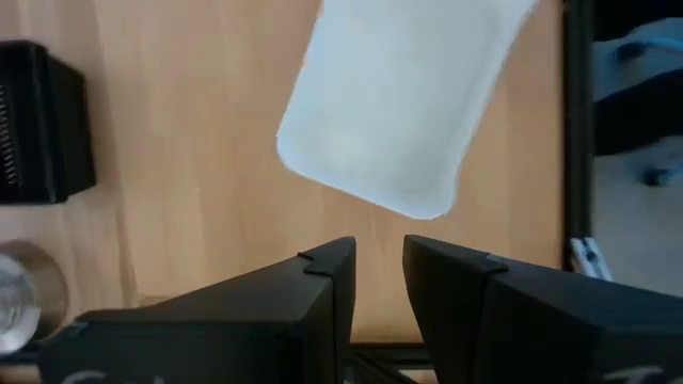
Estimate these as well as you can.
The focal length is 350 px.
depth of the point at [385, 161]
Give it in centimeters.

35.4 cm

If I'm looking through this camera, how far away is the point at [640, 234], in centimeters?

92.5 cm

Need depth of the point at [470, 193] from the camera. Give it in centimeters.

35.4 cm

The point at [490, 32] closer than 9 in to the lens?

nope

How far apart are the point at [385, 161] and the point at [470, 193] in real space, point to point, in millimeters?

93 mm

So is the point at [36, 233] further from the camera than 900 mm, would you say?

nope

